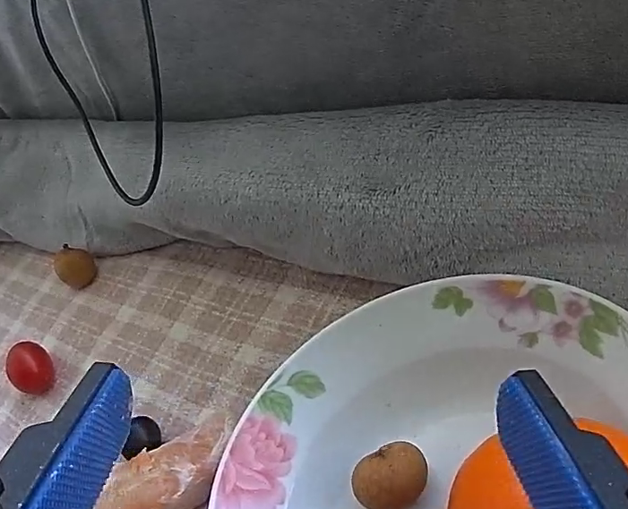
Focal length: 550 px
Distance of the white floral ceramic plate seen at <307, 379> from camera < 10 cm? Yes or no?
No

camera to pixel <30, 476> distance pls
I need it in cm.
7.4 cm

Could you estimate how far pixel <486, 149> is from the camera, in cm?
20.2 cm

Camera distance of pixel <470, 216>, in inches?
8.1 in

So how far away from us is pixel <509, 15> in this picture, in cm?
17.8 cm

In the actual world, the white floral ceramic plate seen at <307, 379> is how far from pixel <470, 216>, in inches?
3.5 in

